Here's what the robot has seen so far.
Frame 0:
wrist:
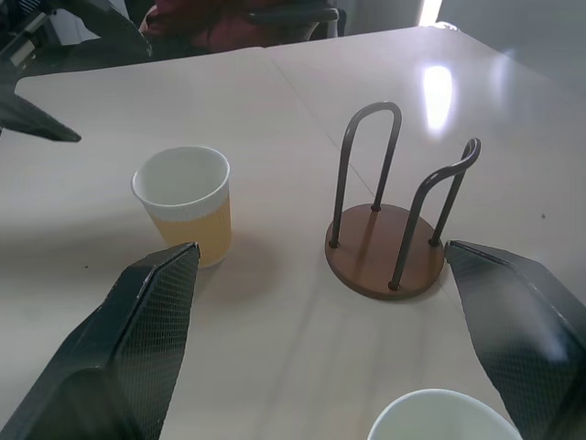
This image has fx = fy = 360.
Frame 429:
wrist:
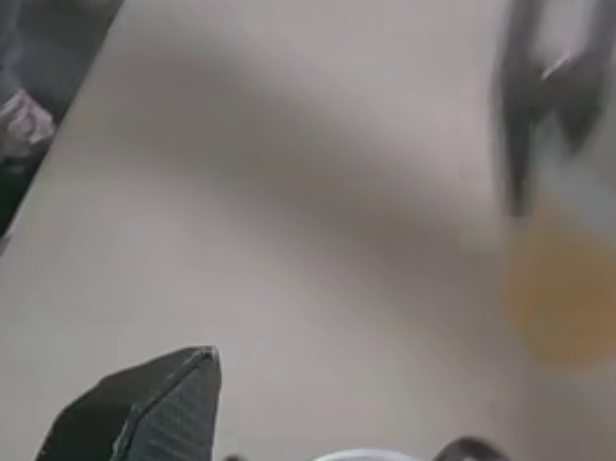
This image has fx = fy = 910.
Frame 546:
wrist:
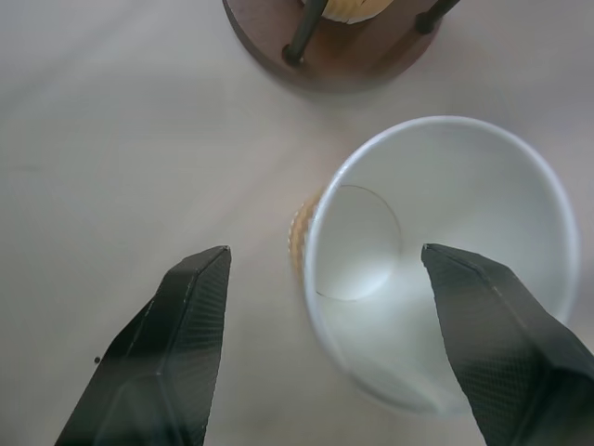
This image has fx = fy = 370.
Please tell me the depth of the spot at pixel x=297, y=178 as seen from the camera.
163 mm
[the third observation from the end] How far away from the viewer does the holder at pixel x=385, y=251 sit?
321 mm
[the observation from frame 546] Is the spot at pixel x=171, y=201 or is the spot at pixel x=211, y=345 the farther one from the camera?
the spot at pixel x=171, y=201
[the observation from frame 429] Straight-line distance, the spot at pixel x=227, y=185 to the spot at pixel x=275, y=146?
30 mm
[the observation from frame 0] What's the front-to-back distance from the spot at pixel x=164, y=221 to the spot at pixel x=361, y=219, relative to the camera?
83 mm
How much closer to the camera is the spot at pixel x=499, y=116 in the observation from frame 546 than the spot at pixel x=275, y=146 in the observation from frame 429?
234 mm
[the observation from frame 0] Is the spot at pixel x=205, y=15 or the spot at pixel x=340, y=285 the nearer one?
the spot at pixel x=340, y=285
